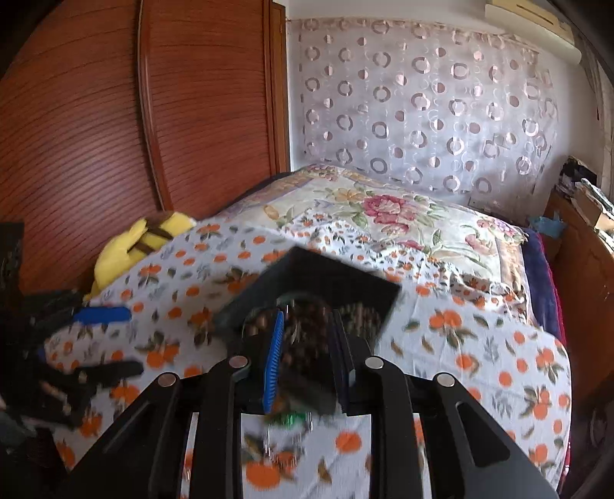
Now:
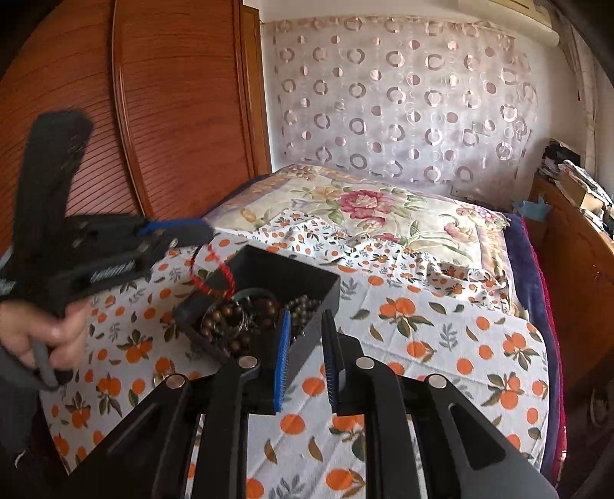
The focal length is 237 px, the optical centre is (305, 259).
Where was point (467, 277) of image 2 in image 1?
[489, 290]
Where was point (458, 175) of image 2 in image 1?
[477, 186]
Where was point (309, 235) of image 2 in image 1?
[335, 237]
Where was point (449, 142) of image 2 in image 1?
[470, 153]
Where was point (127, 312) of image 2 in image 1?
[148, 309]
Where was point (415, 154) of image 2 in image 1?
[436, 162]
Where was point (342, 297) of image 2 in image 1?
[395, 307]
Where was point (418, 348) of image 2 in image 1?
[466, 361]
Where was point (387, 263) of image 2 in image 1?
[411, 271]
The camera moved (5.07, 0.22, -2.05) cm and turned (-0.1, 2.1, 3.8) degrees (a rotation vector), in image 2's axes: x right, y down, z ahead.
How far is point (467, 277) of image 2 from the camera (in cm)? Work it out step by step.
Match in image 1: (489, 290)
Lens distortion: too large to triangulate
Depth ≈ 58.5 cm
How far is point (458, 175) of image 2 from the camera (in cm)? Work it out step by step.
Match in image 1: (477, 186)
Lens distortion: too large to triangulate
Depth ≈ 156.0 cm
